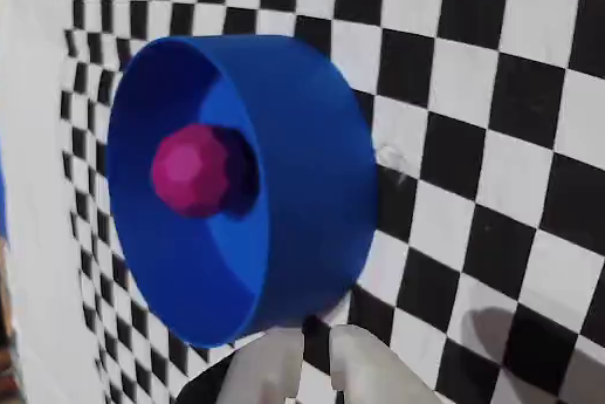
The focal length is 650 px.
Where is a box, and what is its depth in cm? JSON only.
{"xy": [320, 180], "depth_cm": 17.1}
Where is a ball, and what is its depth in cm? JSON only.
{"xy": [194, 171], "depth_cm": 21.3}
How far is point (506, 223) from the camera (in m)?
0.15
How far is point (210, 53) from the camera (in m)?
0.17
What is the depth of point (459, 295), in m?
0.17
